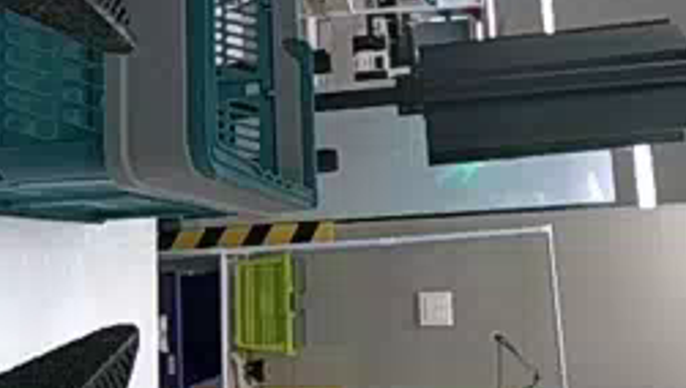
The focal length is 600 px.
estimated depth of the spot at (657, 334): 83.4 in
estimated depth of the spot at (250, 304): 81.0 in
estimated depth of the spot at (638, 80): 58.9 in
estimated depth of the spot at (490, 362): 87.1 in
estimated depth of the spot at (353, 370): 90.2 in
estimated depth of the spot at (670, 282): 83.8 in
